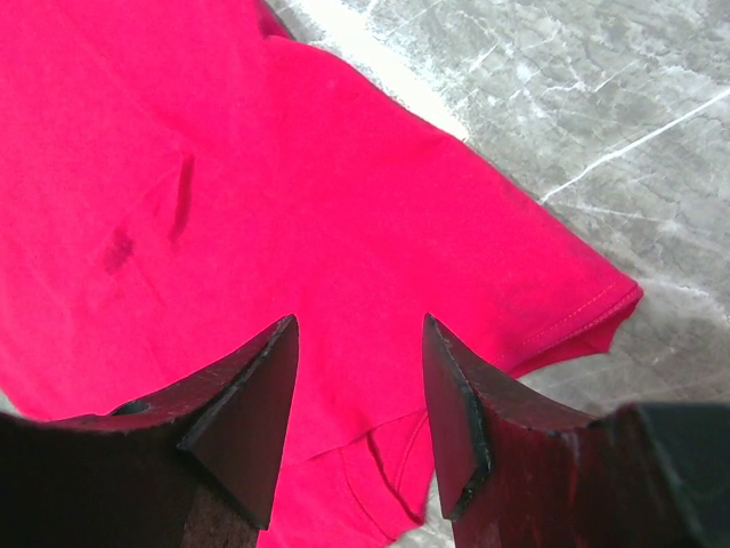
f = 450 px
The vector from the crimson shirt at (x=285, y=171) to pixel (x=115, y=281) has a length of 5.9 in.
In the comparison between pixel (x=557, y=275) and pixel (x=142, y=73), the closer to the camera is pixel (x=557, y=275).
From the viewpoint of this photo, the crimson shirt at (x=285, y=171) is 9.9 in away.
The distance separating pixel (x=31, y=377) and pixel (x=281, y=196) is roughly 10.1 in.
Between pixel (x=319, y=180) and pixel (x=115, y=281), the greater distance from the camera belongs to pixel (x=115, y=281).
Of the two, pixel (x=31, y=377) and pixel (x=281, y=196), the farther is pixel (x=31, y=377).
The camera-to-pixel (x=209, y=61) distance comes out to 10.1 in.
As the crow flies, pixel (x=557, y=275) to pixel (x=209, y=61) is 8.8 in.
